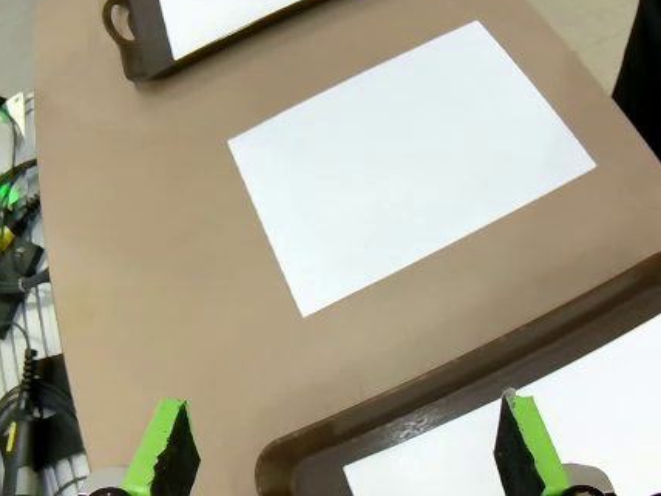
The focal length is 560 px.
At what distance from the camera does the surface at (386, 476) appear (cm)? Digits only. 40.2
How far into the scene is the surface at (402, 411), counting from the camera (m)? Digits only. 0.415
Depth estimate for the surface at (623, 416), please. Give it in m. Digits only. 0.377
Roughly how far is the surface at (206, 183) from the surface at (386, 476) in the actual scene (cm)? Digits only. 32.6
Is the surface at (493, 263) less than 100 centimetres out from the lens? Yep.
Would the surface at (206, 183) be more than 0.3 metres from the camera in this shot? Yep.
